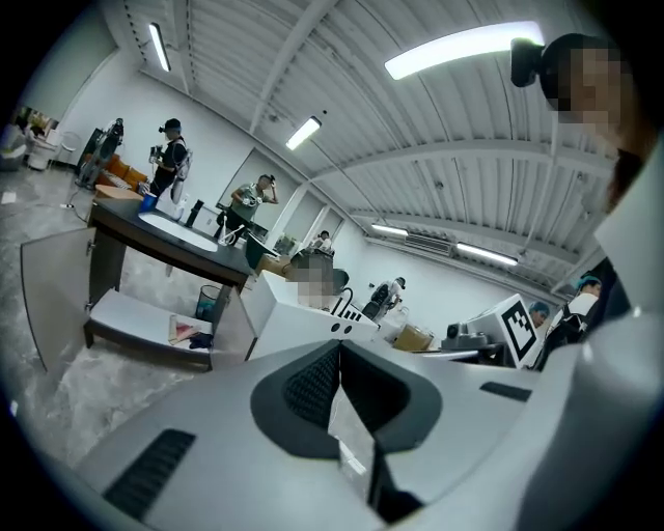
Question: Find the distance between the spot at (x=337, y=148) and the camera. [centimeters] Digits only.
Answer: 255.3

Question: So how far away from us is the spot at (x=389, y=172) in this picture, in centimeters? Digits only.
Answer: 250.4

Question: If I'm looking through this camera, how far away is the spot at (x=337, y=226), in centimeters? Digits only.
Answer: 517.6

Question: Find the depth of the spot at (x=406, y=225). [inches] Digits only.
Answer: 161.0

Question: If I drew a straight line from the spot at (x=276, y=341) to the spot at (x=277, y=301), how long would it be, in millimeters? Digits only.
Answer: 376

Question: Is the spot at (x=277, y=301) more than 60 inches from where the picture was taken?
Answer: No.

